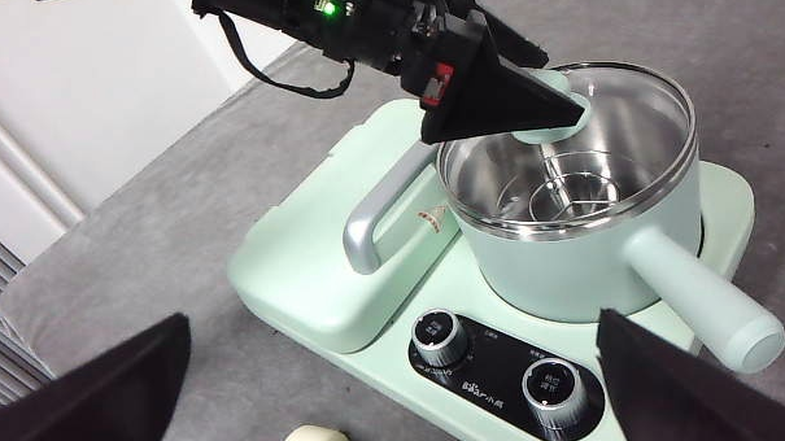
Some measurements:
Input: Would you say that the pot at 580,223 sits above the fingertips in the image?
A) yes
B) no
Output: A
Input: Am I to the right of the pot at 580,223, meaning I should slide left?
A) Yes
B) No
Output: B
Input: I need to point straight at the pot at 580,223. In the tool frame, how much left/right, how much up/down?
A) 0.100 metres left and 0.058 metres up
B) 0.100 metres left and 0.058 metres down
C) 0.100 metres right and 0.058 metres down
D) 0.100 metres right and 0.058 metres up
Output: C
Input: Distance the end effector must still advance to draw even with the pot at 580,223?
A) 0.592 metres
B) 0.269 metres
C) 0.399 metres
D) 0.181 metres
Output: D
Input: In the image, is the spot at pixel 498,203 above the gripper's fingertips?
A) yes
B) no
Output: A
